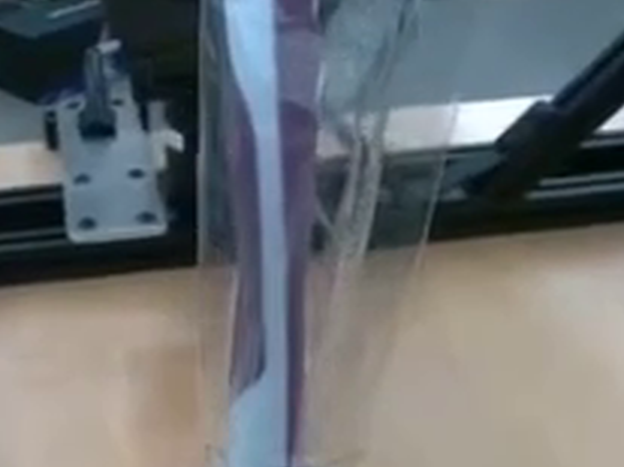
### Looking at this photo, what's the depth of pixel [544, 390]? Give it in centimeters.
41.4

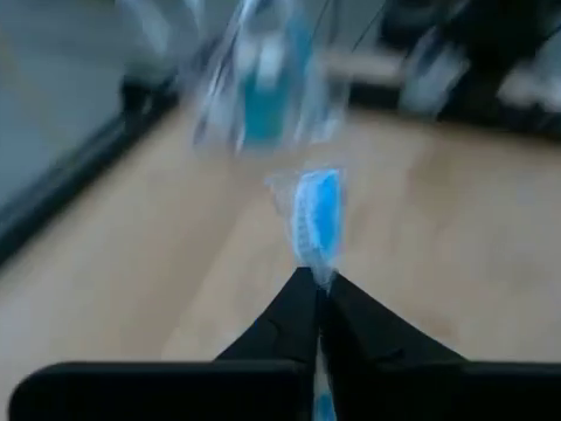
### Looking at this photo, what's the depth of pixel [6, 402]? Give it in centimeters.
22.9

